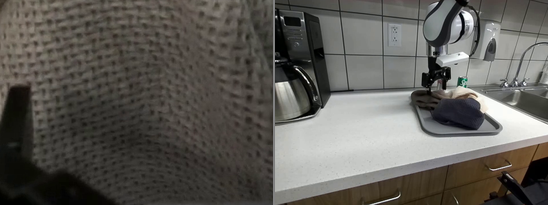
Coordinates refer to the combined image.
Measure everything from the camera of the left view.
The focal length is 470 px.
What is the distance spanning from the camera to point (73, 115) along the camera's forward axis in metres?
0.173

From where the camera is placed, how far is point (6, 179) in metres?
0.099

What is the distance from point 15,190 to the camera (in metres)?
0.095

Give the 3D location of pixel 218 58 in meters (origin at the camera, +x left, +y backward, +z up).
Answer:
(-0.025, -0.152, 0.014)

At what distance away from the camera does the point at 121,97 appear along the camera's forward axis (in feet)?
0.569

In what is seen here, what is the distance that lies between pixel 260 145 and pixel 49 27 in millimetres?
79

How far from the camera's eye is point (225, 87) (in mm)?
155

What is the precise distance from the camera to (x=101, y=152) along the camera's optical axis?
0.184m

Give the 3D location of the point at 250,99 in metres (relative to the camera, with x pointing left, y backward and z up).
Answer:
(-0.035, -0.157, 0.001)

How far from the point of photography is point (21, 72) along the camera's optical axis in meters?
0.165

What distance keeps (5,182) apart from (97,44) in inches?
2.93

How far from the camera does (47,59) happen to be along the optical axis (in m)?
0.162

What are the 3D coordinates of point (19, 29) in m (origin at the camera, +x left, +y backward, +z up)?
(0.041, -0.160, 0.025)

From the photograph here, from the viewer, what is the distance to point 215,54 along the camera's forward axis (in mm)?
151
